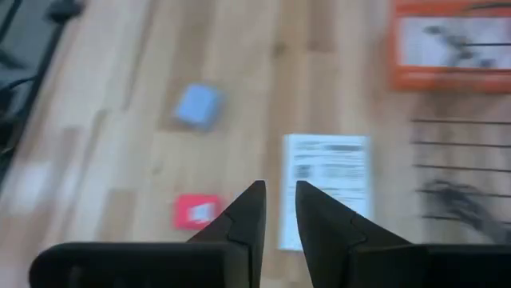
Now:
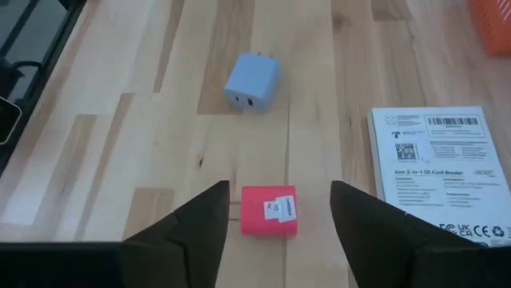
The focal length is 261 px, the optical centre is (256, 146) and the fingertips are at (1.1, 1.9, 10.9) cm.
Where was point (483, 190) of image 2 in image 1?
[352, 202]
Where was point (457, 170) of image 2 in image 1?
[337, 187]
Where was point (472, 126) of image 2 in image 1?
[356, 152]
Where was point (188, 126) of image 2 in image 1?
[148, 140]
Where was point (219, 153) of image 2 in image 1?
[171, 164]
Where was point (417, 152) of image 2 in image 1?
[311, 172]
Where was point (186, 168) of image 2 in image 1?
[145, 175]
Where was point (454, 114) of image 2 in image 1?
[346, 142]
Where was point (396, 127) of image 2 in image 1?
[300, 151]
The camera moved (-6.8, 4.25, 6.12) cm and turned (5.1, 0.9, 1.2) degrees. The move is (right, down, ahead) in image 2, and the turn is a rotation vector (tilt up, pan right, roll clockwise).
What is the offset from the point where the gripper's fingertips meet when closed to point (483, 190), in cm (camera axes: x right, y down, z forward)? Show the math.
Match in image 1: (352, 202)
Lens distortion: small
Without the rotation = (352, 202) rotated by (-5.1, -0.9, -1.2) degrees = (351, 224)
Disparity in x = 351 − 483 = -132 px
Pixels from centre = 351 − 256 = 95 px
Depth = (focal length × move right − pixels from centre × move ahead) / disparity = (261 × (-6.8) − 95 × 6.12) / (-132) = (-1774.8 − 581.4) / (-132) = -2356.2 / (-132) = 17.8 cm
Right of the camera ≈ 15.7 cm
Down from the camera ≈ 3.0 cm
Offset = (right, down, depth) − fingertips = (15.7, 3.0, 17.8) − (1.1, 1.9, 10.9) = (14.6, 1.1, 6.9) cm
Between the fingers? no
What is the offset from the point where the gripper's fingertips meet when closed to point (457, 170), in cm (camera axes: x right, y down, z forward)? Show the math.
Match in image 1: (337, 187)
Lens distortion: small
Without the rotation = (337, 187) rotated by (-5.1, -0.9, -1.2) degrees = (335, 209)
Disparity in x = 335 − 457 = -122 px
Pixels from centre = 335 − 256 = 79 px
Depth = (focal length × move right − pixels from centre × move ahead) / disparity = (261 × (-6.8) − 79 × 6.12) / (-122) = (-1774.8 − 483.48) / (-122) = -2258.28 / (-122) = 18.5 cm
Right of the camera = (x − centre x) × depth / focal length = (457 − 256) × 18.5 / 261 = 14.2 cm
Down from the camera = (y − centre y) × depth / focal length = (170 − 146) × 18.5 / 261 = 1.7 cm
Offset = (right, down, depth) − fingertips = (14.2, 1.7, 18.5) − (1.1, 1.9, 10.9) = (13.1, -0.2, 7.6) cm
Between the fingers? no
